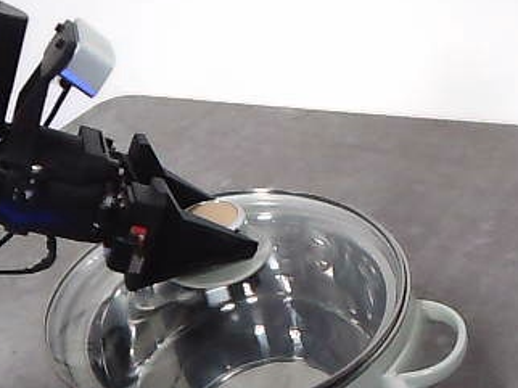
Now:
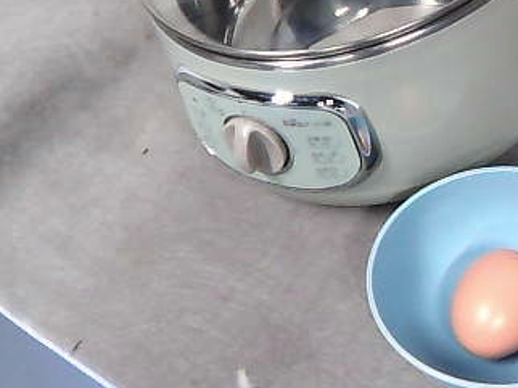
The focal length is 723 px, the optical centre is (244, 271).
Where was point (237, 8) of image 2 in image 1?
[139, 366]
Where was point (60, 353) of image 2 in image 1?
out of view
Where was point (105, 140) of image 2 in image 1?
out of view
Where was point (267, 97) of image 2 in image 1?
out of view
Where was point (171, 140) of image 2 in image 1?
out of view
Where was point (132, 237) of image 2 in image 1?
out of view
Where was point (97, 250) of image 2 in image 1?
out of view
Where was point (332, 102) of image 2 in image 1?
out of view
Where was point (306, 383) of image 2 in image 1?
out of view
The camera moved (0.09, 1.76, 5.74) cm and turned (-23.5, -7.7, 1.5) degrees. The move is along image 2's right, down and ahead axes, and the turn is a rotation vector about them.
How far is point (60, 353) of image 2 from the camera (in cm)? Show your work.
In image 1: out of view, so can't triangulate
Estimated depth ≈ 47.0 cm
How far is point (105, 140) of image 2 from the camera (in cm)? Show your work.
In image 1: out of view, so can't triangulate
Estimated depth ≈ 55.1 cm
